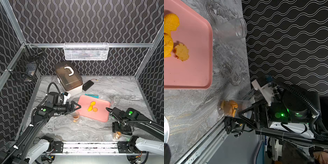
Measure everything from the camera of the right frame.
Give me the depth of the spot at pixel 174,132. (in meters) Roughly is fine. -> 0.27 meters
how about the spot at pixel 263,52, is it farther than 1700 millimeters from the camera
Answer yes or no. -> No
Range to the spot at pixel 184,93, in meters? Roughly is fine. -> 0.30 meters
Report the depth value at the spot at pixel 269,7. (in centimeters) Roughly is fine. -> 70 centimeters
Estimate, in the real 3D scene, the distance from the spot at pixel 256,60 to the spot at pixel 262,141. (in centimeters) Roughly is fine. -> 57 centimeters
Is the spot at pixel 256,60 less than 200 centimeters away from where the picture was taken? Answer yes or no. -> Yes
